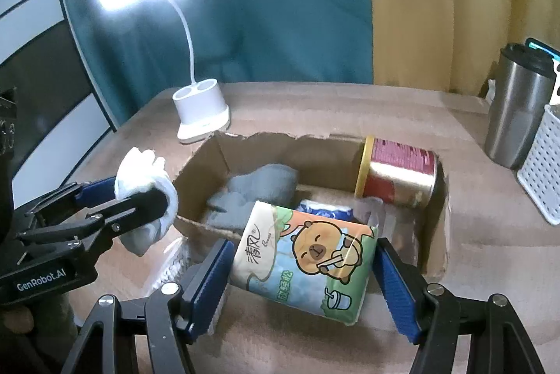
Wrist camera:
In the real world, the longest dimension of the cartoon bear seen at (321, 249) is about 3.2 cm.
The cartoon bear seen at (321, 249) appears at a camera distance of 10.2 cm.
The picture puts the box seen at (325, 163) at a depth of 25.2 cm.
